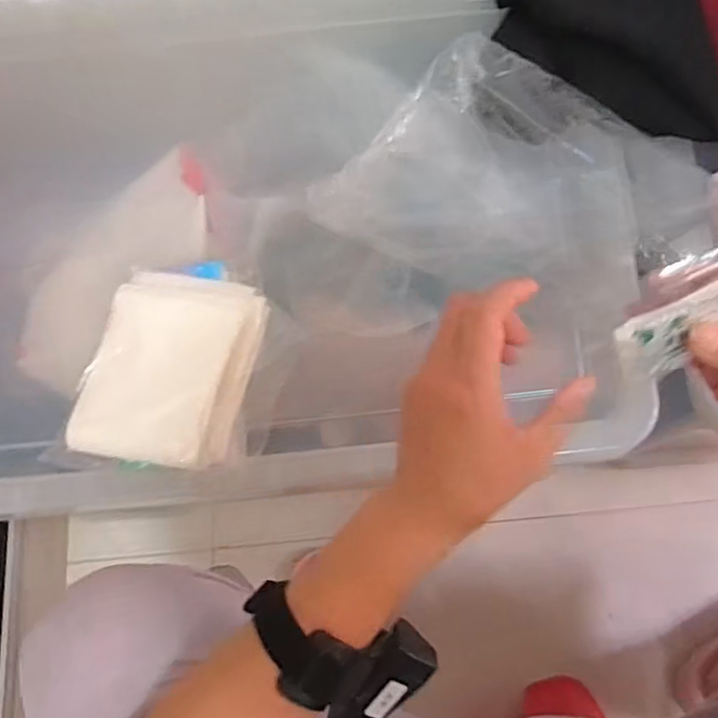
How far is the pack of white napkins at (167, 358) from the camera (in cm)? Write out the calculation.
Edges: (189, 275), (144, 465)
Physical size ~ 13.8 cm
Apparent size = sqrt((189 - 144)**2 + (465 - 275)**2) = 195 px
Focal length ~ 620 px
Depth = focal length * physical size / apparent size = 620 * 13.8 / 195 = 43.9 cm
